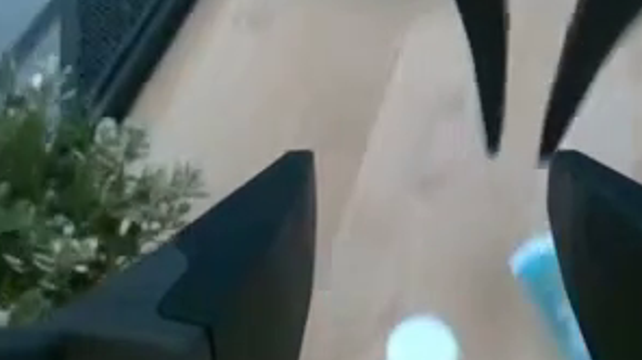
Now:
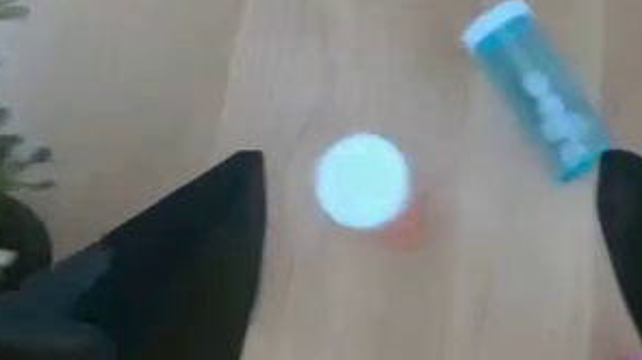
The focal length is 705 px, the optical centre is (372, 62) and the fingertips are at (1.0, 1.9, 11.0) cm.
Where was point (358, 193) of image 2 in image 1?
out of view
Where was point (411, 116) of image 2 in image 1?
[465, 317]
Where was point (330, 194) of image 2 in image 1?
[398, 356]
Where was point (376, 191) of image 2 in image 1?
out of view
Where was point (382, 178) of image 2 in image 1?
[438, 350]
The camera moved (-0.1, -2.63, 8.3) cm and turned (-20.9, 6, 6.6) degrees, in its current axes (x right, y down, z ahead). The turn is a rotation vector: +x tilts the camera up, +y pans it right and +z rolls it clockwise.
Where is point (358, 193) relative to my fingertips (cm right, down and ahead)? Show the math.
Match in image 1: out of view, so can't triangulate
Estimated depth: about 19.0 cm
Right of the camera = (x - centre x) * depth / focal length = (358 - 372) * 19.0 / 705 = -0.4 cm
Down from the camera = (y - centre y) * depth / focal length = (193 - 62) * 19.0 / 705 = 3.5 cm
Offset = (right, down, depth) - fingertips = (-0.4, 3.5, 19.0) - (1.0, 1.9, 11.0) = (-1.4, 1.6, 8.0) cm
Would the fingertips close on that exact spot? no
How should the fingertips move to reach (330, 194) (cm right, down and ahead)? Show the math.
Match in image 1: (398, 356)
Lens distortion: small
Without the rotation = (398, 356) rotated by (20.9, -6, -6.6) degrees = (341, 83)
Shift in y = 83 - 194 = -111 px
Pixels from centre = 83 - 62 = 21 px
Depth = (focal length * move down - pixels from centre * move ahead) / shift = (705 * (-2.63) - 21 * 8.3) / (-111) = (-1854.15 - 174.3) / (-111) = -2028.45 / (-111) = 18.3 cm
Right of the camera = (x - centre x) * depth / focal length = (330 - 372) * 18.3 / 705 = -1.1 cm
Down from the camera = (y - centre y) * depth / focal length = (194 - 62) * 18.3 / 705 = 3.4 cm
Offset = (right, down, depth) - fingertips = (-1.1, 3.4, 18.3) - (1.0, 1.9, 11.0) = (-2.1, 1.5, 7.3) cm
Would the fingertips close on that exact spot? no
